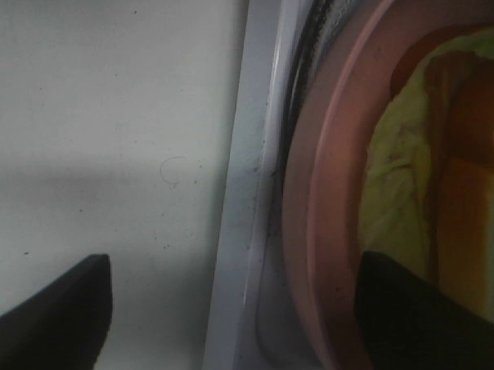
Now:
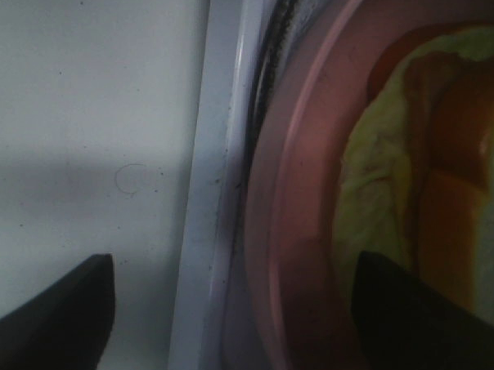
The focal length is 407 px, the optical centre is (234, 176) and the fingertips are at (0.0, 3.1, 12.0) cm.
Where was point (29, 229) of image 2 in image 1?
[86, 214]
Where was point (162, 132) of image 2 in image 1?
[202, 128]
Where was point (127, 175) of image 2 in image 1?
[171, 167]
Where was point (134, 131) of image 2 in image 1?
[178, 127]
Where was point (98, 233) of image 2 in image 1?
[145, 219]
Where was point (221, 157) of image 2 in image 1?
[258, 148]
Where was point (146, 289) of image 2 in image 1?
[186, 273]
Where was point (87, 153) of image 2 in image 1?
[137, 147]
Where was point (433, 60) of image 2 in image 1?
[451, 58]
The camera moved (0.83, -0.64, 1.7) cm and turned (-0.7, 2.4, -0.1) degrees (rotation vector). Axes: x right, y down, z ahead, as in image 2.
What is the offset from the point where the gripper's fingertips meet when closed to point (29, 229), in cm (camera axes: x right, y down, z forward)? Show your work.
Match in image 1: (86, 214)
Lens distortion: small
Without the rotation = (86, 214) rotated by (0.7, -2.4, 0.1) degrees = (66, 209)
Disparity in x = 66 − 29 = 37 px
Pixels from centre = 66 − 234 = -168 px
Depth = (focal length × move right − pixels from centre × move ahead) / disparity = (407 × 0.83 − (-168) × 1.7) / 37 = (337.81 − (-285.6)) / 37 = 623.41 / 37 = 16.8 cm
Right of the camera = (x − centre x) × depth / focal length = (29 − 234) × 16.8 / 407 = -8.5 cm
Down from the camera = (y − centre y) × depth / focal length = (229 − 176) × 16.8 / 407 = 2.2 cm
From the fingertips = (right, down, depth) − fingertips = (-8.5, 2.2, 16.8) − (0.0, 3.1, 12.0) = (-8.5, -0.9, 4.8) cm
Would closing now pinch that exact spot? no
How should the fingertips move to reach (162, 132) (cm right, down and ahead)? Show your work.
Match in image 1: (202, 128)
Lens distortion: small
Without the rotation = (202, 128) rotated by (0.7, -2.4, 0.1) degrees = (185, 123)
Disparity in x = 185 − 162 = 23 px
Pixels from centre = 185 − 234 = -49 px
Depth = (focal length × move right − pixels from centre × move ahead) / disparity = (407 × 0.83 − (-49) × 1.7) / 23 = (337.81 − (-83.3)) / 23 = 421.11 / 23 = 18.3 cm
Right of the camera = (x − centre x) × depth / focal length = (162 − 234) × 18.3 / 407 = -3.2 cm
Down from the camera = (y − centre y) × depth / focal length = (132 − 176) × 18.3 / 407 = -2.0 cm
From the fingertips = (right, down, depth) − fingertips = (-3.2, -2.0, 18.3) − (0.0, 3.1, 12.0) = (-3.2, -5.1, 6.3) cm
Would closing now pinch that exact spot? no
